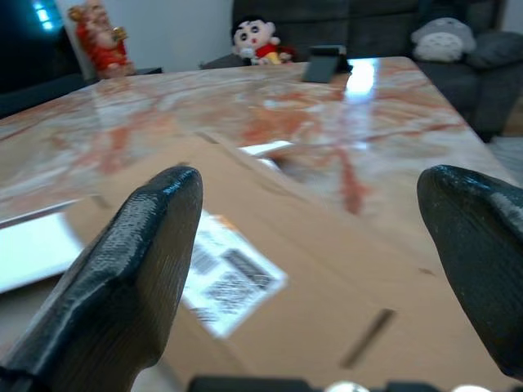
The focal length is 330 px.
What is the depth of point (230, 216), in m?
0.228
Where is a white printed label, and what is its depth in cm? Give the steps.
Location: (231, 278)
Endpoints: (190, 309), (248, 243)
Span in the image = sqrt((248 - 190)^2 + (309 - 243)^2) = 88 px
Real span ≈ 5.2 cm
Depth = focal length * real span / span in the image = 330 * 5.2 / 88 = 19.5 cm
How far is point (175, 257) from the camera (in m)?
0.076
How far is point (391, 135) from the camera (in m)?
0.398
